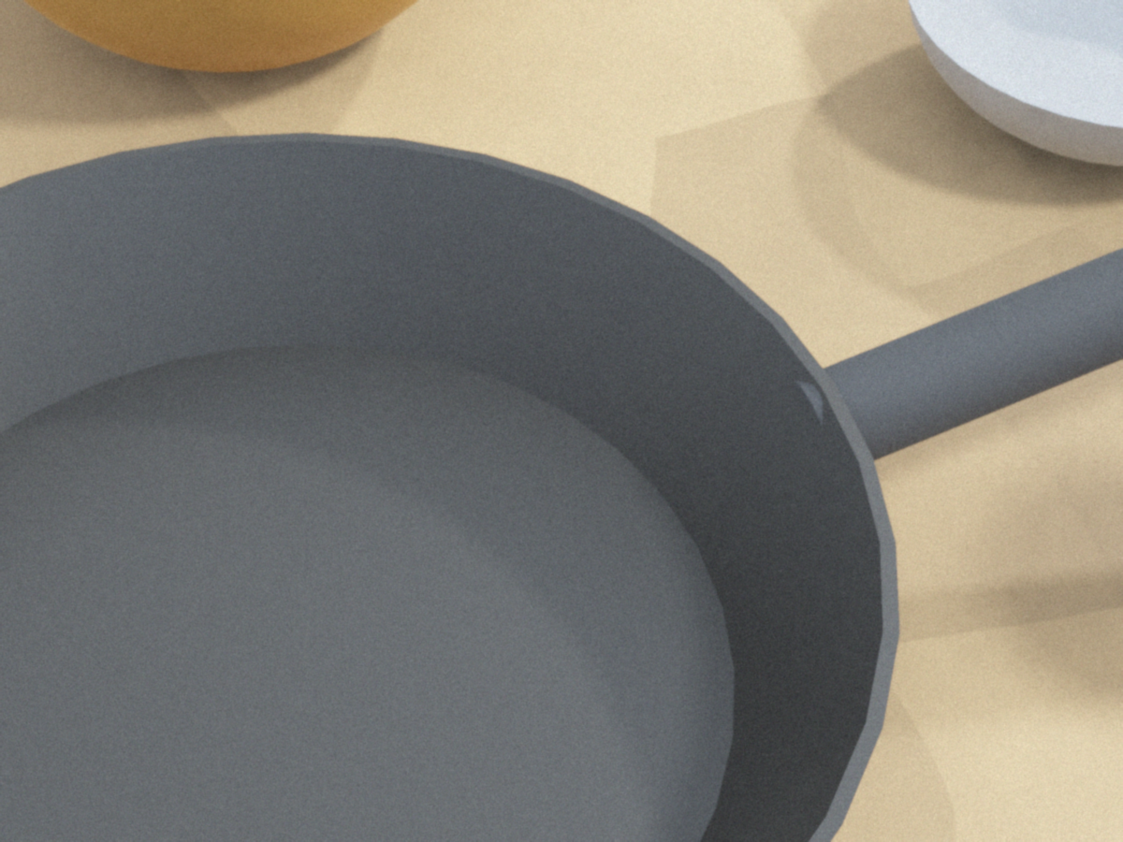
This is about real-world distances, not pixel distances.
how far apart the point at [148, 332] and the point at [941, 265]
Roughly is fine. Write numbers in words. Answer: Nineteen centimetres.
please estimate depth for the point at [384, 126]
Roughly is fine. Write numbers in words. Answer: Fifty-one centimetres.
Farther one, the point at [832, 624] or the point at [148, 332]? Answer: The point at [148, 332].
